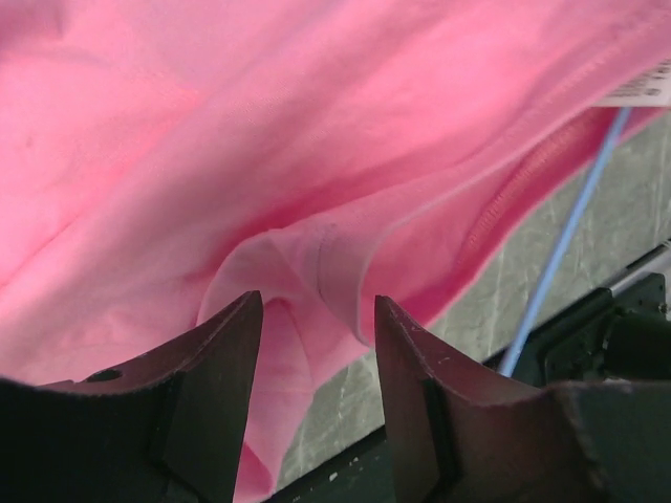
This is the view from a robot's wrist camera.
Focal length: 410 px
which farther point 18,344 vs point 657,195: point 657,195
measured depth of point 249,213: 17 cm
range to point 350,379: 26 cm
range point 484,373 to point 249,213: 12 cm
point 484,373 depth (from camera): 8 cm
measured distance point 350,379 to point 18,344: 17 cm
